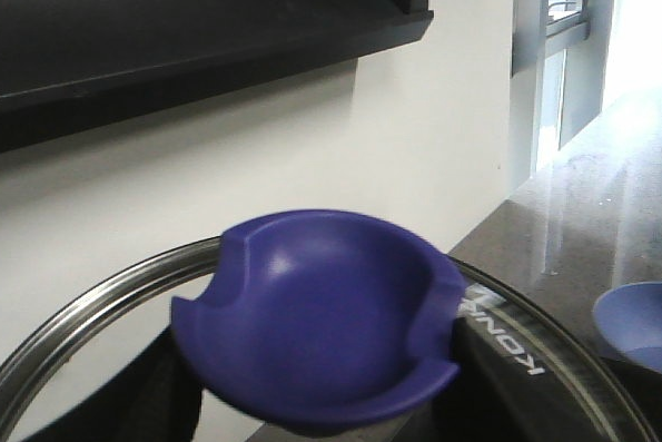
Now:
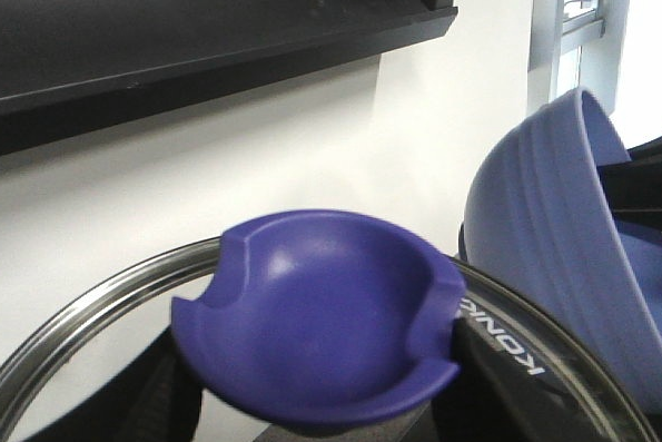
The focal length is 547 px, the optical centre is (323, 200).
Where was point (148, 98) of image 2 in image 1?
[100, 107]
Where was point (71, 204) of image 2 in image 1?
[27, 218]
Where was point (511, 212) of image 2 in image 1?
moved
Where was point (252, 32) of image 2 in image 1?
[214, 38]
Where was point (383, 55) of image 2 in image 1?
[359, 59]
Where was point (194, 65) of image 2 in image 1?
[150, 72]
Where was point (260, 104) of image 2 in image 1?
[231, 110]
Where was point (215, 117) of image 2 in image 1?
[182, 125]
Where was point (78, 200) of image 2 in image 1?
[34, 214]
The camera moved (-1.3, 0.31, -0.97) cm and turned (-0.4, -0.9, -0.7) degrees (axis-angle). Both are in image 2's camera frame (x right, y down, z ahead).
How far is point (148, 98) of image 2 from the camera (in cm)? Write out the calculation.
In image 1: (100, 107)
Lens distortion: small
Corrected for the turn = (100, 107) rotated by (0.4, 0.9, 0.7) degrees = (111, 101)
Parallax in x = 111 − 148 = -37 px
Pixels from centre = 111 − 323 = -212 px
Depth = (focal length × move right − pixels from centre × move ahead) / parallax = (547 × (-1.3) − (-212) × (-0.97)) / (-37) = (-711.1 − 205.64) / (-37) = -916.74 / (-37) = 24.8 cm
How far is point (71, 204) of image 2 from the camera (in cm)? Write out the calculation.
In image 1: (27, 218)
Lens distortion: small
Corrected for the turn = (27, 218) rotated by (0.4, 0.9, 0.7) degrees = (38, 211)
Parallax in x = 38 − 71 = -33 px
Pixels from centre = 38 − 323 = -285 px
Depth = (focal length × move right − pixels from centre × move ahead) / parallax = (547 × (-1.3) − (-285) × (-0.97)) / (-33) = (-711.1 − 276.45) / (-33) = -987.55 / (-33) = 29.9 cm
